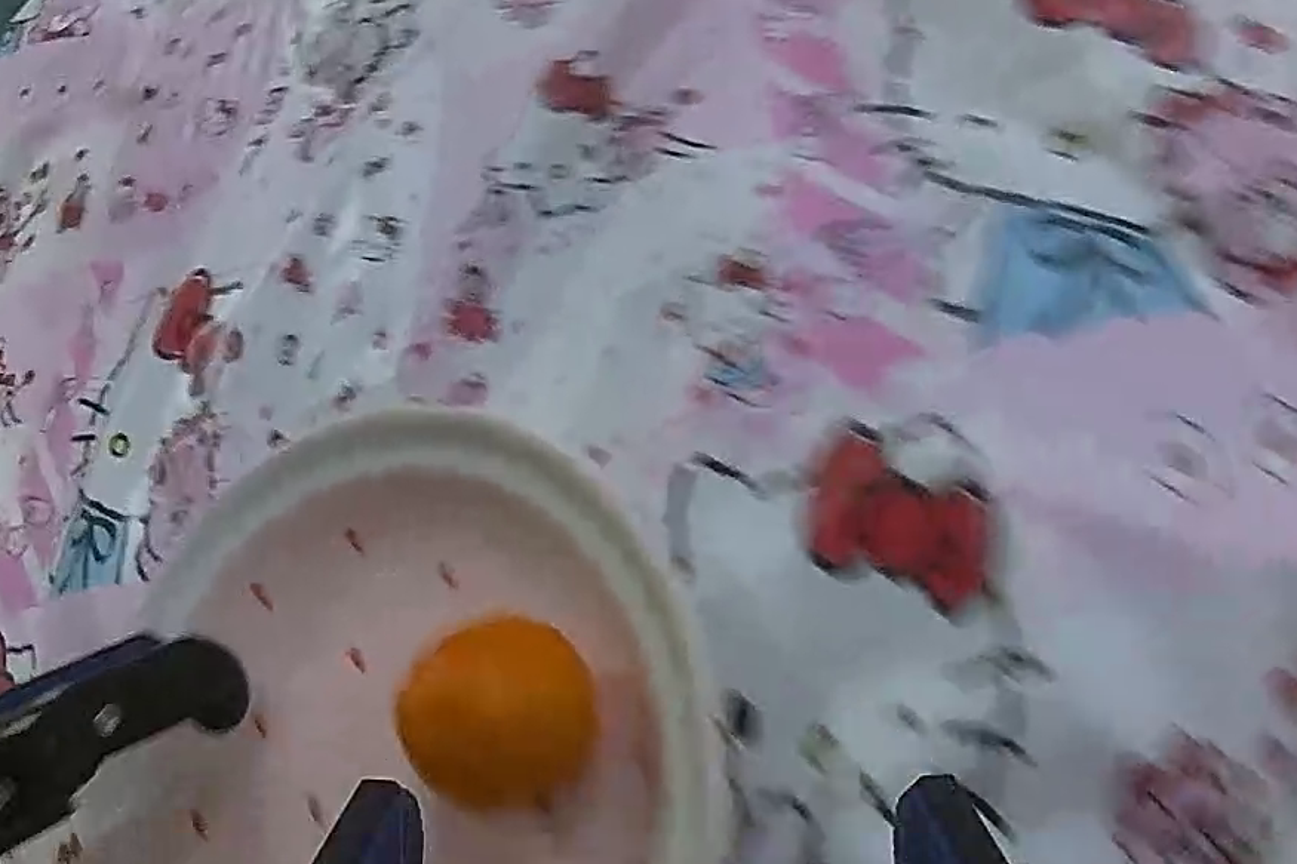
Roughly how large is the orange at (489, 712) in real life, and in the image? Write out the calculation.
Real span ≈ 4.4 cm
Opposite edges: (393, 715), (600, 710)
Apparent span = √((600 - 393)² + (715 - 710)²) = 207 px
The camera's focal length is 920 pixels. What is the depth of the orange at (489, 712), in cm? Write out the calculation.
Distance = focal length · real span / apparent span = 920 · 4.4 / 207 = 19.6 cm
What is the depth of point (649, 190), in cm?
23.6
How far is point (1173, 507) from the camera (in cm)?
15.3
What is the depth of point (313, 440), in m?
0.237
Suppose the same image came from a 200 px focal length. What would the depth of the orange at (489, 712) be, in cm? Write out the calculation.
Distance = focal length · real span / apparent span = 200 · 4.4 / 207 = 4.3 cm
